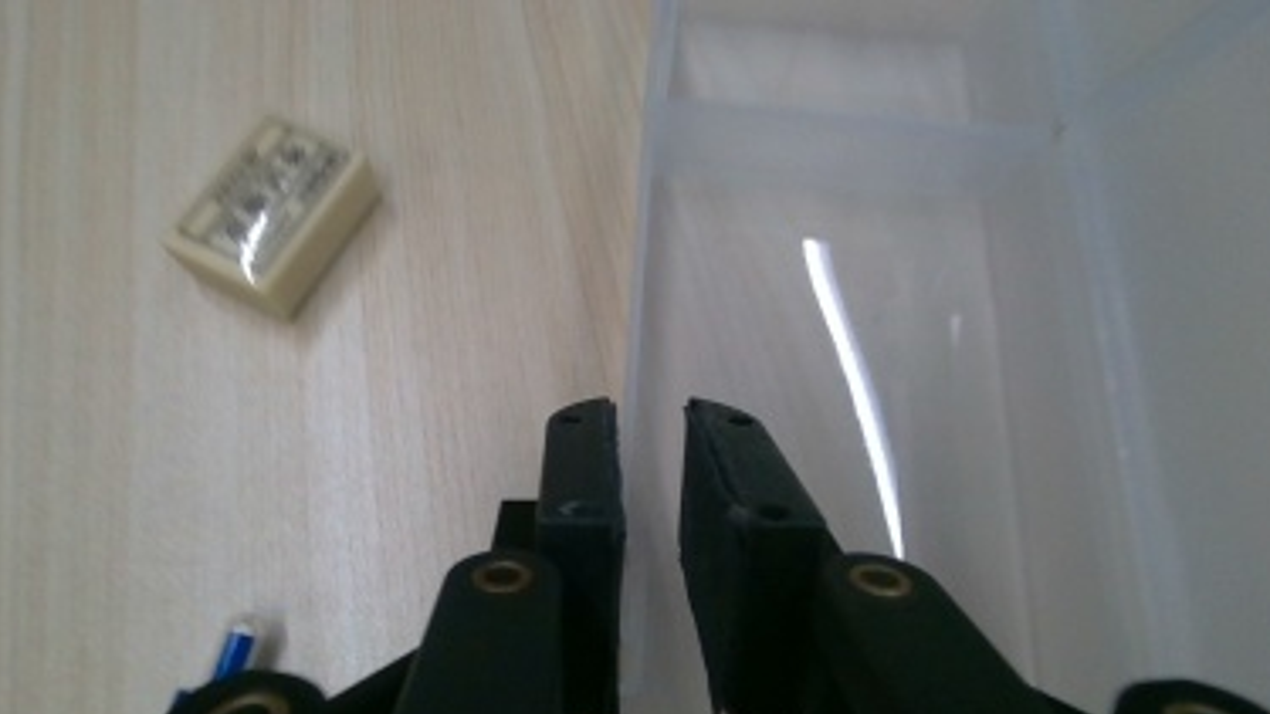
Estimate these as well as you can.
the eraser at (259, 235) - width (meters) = 0.023
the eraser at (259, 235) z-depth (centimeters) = 12.5
